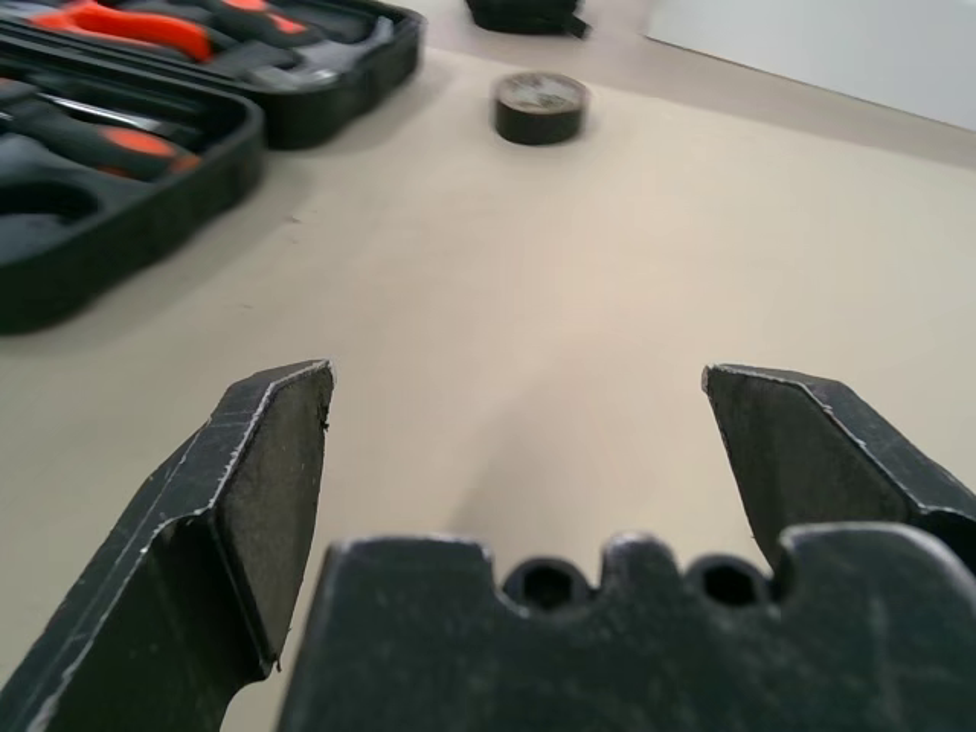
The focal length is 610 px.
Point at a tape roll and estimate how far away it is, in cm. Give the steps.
Location: (543, 105)
Endpoints: (493, 109), (587, 109)
Size in pixels = 587 - 493 = 94 px
Actual size ≈ 4.8 cm
Distance = focal length · actual size / size in pixels = 610 · 4.8 / 94 = 31.1 cm
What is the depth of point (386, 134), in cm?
29.1
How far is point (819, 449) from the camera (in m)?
0.072
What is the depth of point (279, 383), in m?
0.079
